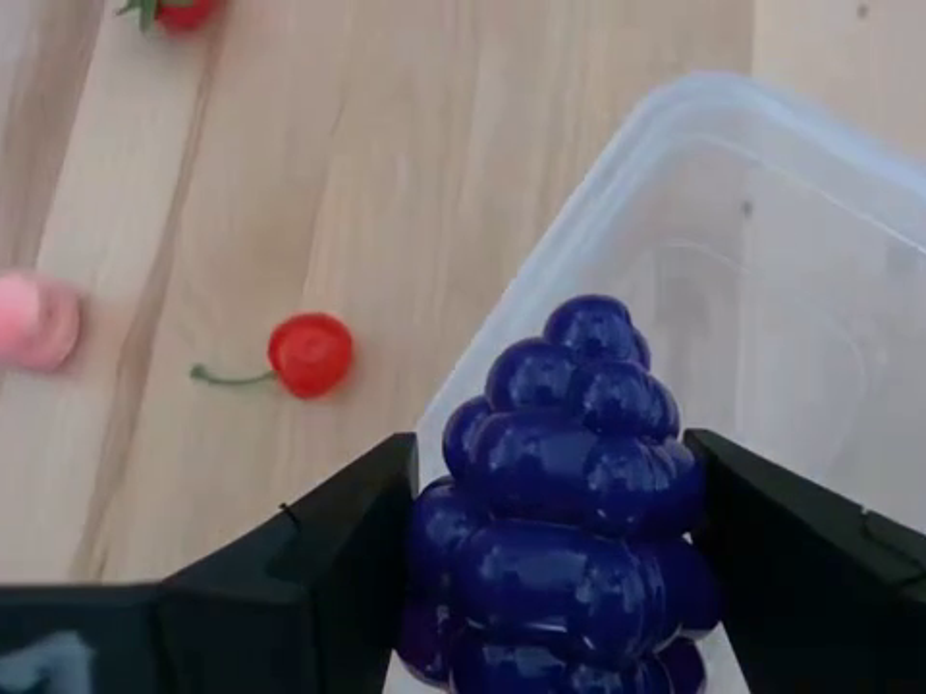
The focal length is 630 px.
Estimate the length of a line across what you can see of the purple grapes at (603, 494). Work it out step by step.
Actual size ≈ 4.0 cm
Edge pixels: (419, 494), (703, 494)
Size in pixels = 703 − 419 = 284 px
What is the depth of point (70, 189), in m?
0.216
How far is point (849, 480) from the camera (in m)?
0.188
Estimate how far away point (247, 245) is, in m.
0.209
